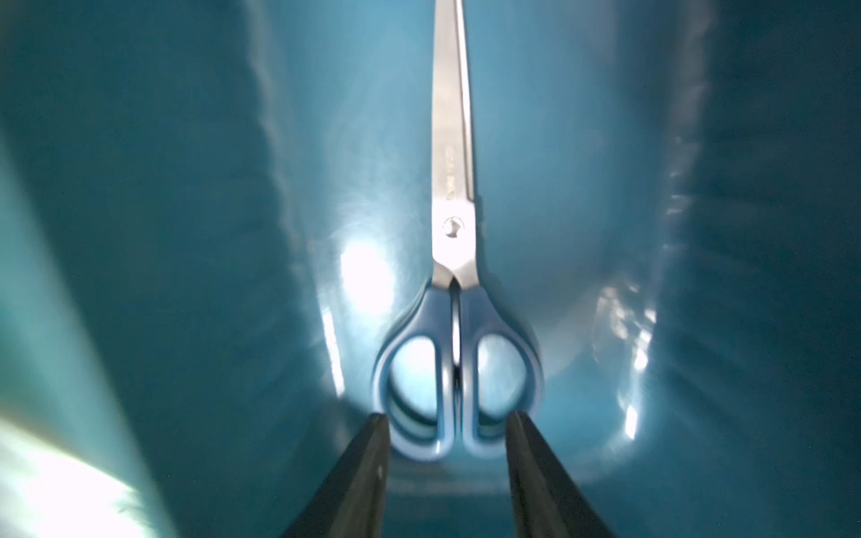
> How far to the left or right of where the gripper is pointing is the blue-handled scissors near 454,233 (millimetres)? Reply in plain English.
4 millimeters right to line up with the blue-handled scissors near 454,233.
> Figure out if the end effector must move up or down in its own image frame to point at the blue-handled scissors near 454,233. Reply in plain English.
It's up.
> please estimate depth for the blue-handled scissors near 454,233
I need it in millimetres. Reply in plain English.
I'd estimate 113 millimeters.
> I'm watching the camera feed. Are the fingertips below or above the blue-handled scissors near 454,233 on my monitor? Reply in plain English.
The fingertips appear below the blue-handled scissors near 454,233 in the 2D image.
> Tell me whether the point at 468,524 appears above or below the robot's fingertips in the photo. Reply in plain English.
In the photo, the point at 468,524 is below the robot's fingertips.
